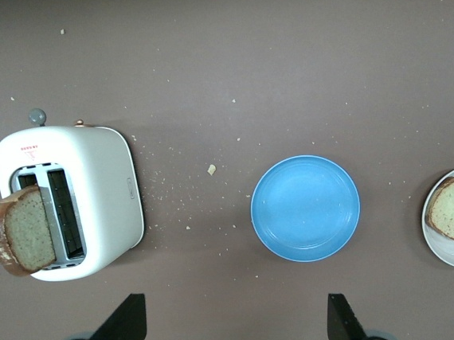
> Which thirds line could the bread slice seen at (27, 251) reach without crossing the centre of the frame: right or left?
left
> Should the camera swing right or left to carry the toaster seen at (80, 166) away from the centre of the view?
right
> To hold on to the bread slice seen at (27, 251) with a single half-width crop, which side should I cut away, right or left?
right
